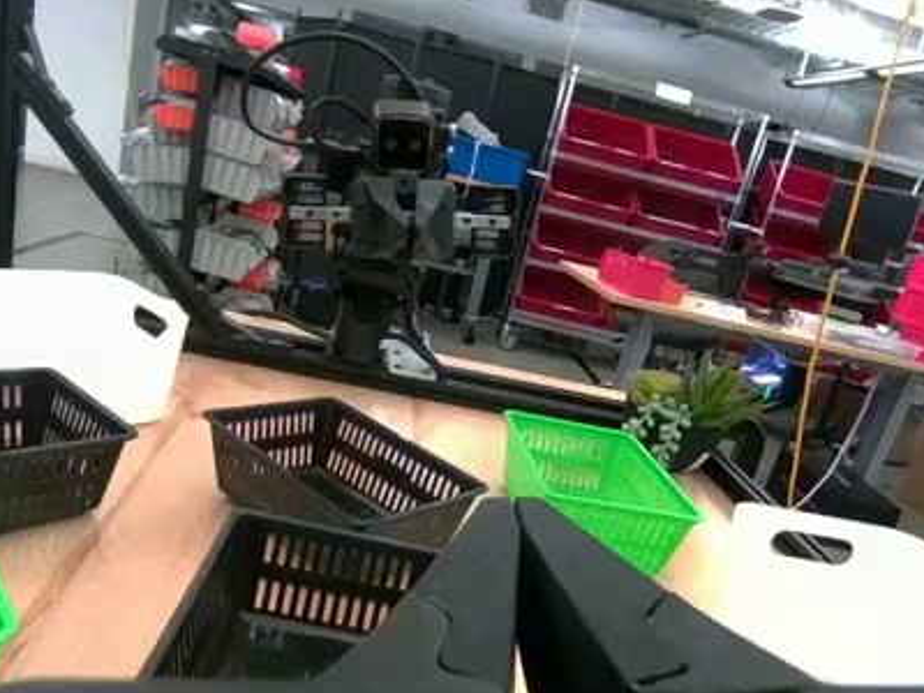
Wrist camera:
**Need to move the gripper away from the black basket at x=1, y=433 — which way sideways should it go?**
right

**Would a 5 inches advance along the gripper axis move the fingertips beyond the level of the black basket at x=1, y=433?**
no

